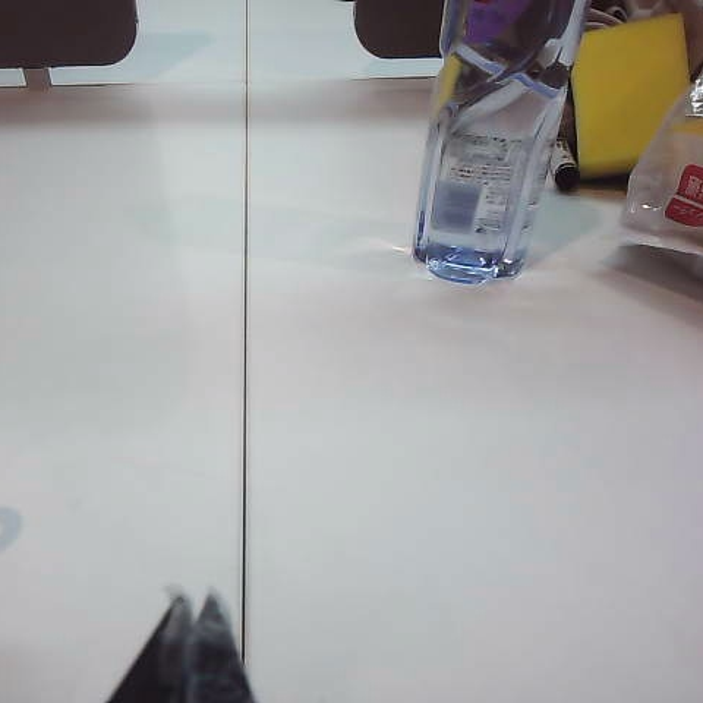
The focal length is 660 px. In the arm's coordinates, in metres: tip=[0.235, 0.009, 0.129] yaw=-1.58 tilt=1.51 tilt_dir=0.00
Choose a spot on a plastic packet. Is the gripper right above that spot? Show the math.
Plastic packet: at (686, 185)
Where the gripper would land: below the image
Gap right in the image ~ 0.216 m
Gap up in the image ~ 0.273 m
Image right, in the arm's axes = (cos(yaw), sin(yaw)) = (cos(-1.58), sin(-1.58)) = (-0.009, -1.000)
Image up, in the arm's axes = (-sin(yaw), cos(yaw)) = (1.000, -0.009)
Move = gap right * image right + gap up * image up = 0.216 * (-0.009, -1.000) + 0.273 * (1.000, -0.009) = (0.271, -0.218) m
Target = tip + move = (0.235, 0.009) + (0.271, -0.218) = (0.506, -0.209) m
Length of the move = sqrt(0.271**2 + (-0.218)**2) = 0.348 m
Lined up (within 0.02 m)? 0.348 >= 0.02, so no
